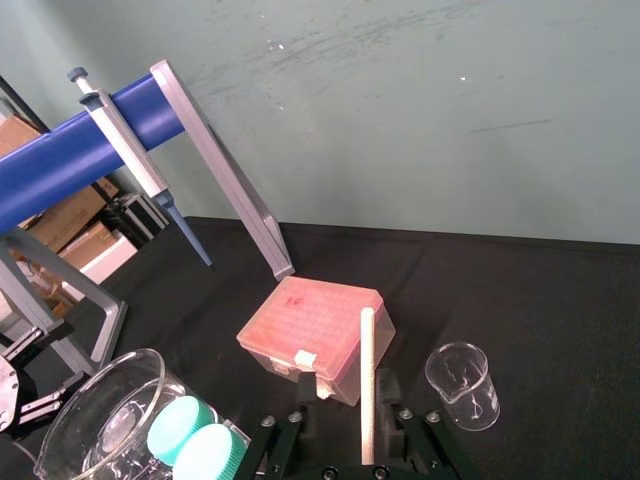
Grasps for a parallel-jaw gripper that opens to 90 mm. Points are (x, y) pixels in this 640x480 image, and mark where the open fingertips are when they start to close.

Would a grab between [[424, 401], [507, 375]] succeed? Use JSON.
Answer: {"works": true}

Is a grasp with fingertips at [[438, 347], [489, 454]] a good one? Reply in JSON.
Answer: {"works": false, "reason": "blocked"}

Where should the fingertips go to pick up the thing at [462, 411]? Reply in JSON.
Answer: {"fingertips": [[424, 406], [510, 376]]}

